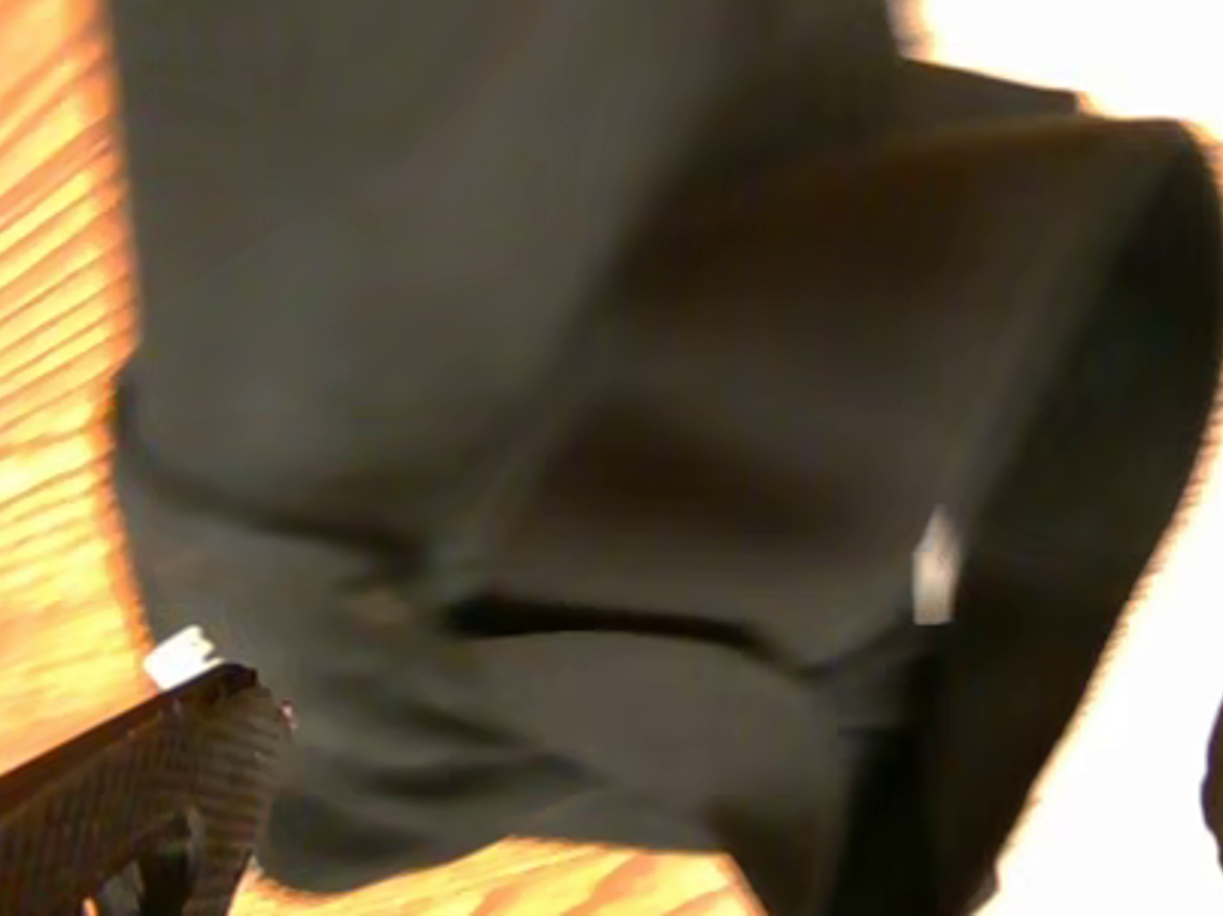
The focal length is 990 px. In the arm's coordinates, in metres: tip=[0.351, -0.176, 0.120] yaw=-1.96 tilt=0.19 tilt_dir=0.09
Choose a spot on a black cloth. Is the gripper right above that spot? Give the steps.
Black cloth: pixel (657, 289)
Going straight down, the gripper lands at: (789, 380)
Error right in the image ≈ -0.028 m
Error up in the image ≈ 0.016 m
Image right, in the arm's axes = (cos(yaw), sin(yaw)) = (cos(-1.96), sin(-1.96)) = (-0.379, -0.925)
Image up, in the arm's axes = (-sin(yaw), cos(yaw)) = (0.925, -0.379)
Move = error right × image right + error up × image up = -0.028 × (-0.379, -0.925) + 0.016 × (0.925, -0.379) = (0.025, 0.020) m
New position = tip + move = (0.351, -0.176) + (0.025, 0.020) = (0.376, -0.156) m
Length of the move = √(0.025² + 0.020²) = 0.032 m
Lined up (within 0.02 m)? 0.032 ≥ 0.02, so no
